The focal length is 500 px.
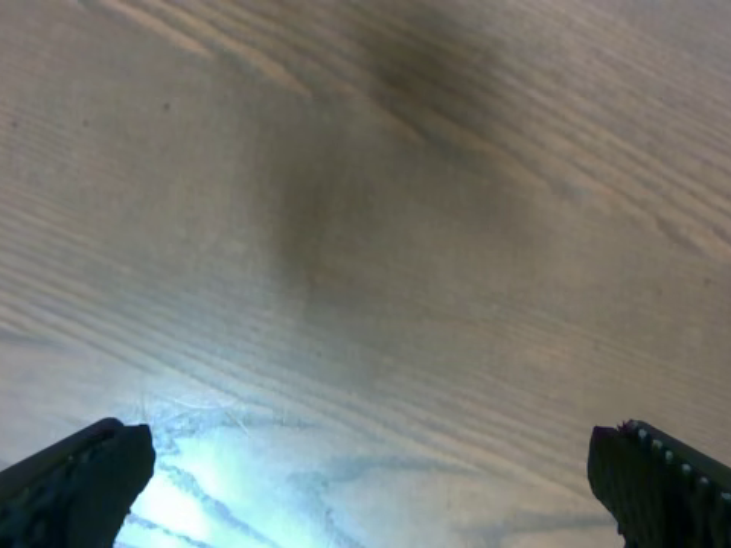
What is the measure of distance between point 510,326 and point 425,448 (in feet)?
0.298

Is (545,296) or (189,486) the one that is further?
(545,296)

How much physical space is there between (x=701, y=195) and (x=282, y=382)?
0.306 meters

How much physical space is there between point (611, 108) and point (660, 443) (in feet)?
1.004

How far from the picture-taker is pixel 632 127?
1.082 ft

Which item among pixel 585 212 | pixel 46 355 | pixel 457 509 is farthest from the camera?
pixel 585 212

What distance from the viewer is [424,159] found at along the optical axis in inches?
12.07

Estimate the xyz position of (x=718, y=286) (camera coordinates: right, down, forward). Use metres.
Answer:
(0.241, 0.009, 0.331)

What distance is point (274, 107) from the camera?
0.968 feet

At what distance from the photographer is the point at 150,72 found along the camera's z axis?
0.286 m

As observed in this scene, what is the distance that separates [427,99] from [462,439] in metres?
0.211

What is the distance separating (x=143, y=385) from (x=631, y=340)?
30.0cm

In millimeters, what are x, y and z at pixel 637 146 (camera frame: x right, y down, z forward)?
(184, -86, 330)

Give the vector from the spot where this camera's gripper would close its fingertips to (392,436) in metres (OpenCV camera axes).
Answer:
(0.015, 0.062, 0.196)

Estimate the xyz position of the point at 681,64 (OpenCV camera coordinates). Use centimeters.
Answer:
(22.1, -14.6, 33.9)

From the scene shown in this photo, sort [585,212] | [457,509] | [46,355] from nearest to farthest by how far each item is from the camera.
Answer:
1. [46,355]
2. [457,509]
3. [585,212]

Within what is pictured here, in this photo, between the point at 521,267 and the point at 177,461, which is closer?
the point at 177,461

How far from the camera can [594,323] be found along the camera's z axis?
0.316 m

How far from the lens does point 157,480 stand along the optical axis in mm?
271

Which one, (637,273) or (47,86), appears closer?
(47,86)

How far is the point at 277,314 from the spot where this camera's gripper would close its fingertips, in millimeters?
198

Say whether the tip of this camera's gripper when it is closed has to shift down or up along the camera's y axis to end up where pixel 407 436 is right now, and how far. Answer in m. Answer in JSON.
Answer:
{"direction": "down", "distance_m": 0.062}

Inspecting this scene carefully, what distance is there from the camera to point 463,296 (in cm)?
30.4

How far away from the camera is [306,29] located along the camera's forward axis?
0.302 metres

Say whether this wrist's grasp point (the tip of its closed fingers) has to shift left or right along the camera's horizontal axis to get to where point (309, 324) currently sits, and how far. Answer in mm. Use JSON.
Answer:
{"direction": "left", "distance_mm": 33}

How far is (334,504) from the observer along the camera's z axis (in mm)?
284

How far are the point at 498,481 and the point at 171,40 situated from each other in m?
0.328
